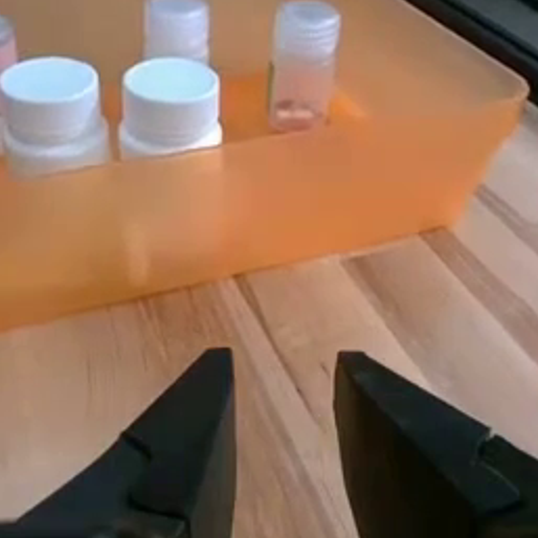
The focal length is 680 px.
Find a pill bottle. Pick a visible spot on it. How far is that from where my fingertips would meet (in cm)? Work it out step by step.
Where the fingertips would meet: at (293, 377), depth ≈ 10.9 cm
Pill bottle: at (57, 139), depth ≈ 24.2 cm
Ahead = object depth − fingertip depth = 24.2 − 10.9 = 13.3 cm
Right of the fingertips ≈ -7.1 cm
Down from the fingertips ≈ -6.2 cm
Distance = √(ahead² + right² + down²) = √(13.3² + (-7.1)² + (-6.2)²) = 16.3 cm
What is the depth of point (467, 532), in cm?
6.1
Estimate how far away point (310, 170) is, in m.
0.247
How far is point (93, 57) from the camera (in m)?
0.372
